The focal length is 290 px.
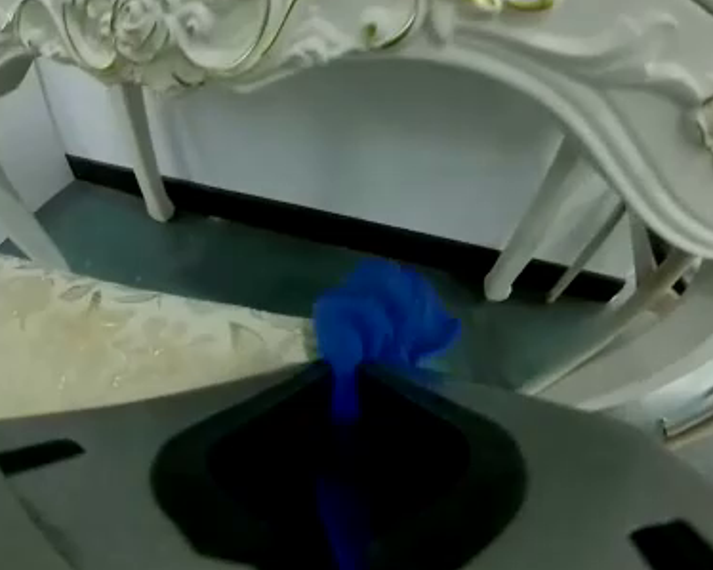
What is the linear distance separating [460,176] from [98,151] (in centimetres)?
107.8

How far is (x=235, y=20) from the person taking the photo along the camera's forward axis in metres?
0.075

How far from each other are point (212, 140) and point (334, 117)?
0.316 meters

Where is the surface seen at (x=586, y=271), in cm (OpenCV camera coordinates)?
(63.5, -0.9, 69.0)

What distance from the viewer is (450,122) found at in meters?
0.469

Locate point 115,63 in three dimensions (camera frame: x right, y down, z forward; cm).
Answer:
(-12.4, -10.5, 9.0)

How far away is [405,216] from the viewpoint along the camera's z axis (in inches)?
26.07

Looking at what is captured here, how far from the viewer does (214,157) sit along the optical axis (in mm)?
617

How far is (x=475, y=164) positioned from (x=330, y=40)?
537 millimetres

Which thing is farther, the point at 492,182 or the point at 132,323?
the point at 492,182

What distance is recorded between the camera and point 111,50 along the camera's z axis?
0.274 ft

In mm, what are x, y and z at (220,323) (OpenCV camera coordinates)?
(-67, 21, 138)

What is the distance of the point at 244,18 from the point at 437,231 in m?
0.651

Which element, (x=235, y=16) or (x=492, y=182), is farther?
(x=492, y=182)

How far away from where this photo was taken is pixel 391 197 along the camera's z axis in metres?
0.626

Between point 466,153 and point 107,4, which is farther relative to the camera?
point 466,153

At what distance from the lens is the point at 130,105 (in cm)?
43.1

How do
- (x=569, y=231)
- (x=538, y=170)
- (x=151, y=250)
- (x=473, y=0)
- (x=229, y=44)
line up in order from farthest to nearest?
1. (x=151, y=250)
2. (x=569, y=231)
3. (x=538, y=170)
4. (x=229, y=44)
5. (x=473, y=0)

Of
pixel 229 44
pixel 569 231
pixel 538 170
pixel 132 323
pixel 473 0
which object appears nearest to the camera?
pixel 473 0

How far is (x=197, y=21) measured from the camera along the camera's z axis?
2.97 inches

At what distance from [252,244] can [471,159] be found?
567 millimetres

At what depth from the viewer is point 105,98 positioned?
0.513m

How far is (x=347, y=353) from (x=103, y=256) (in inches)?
33.86
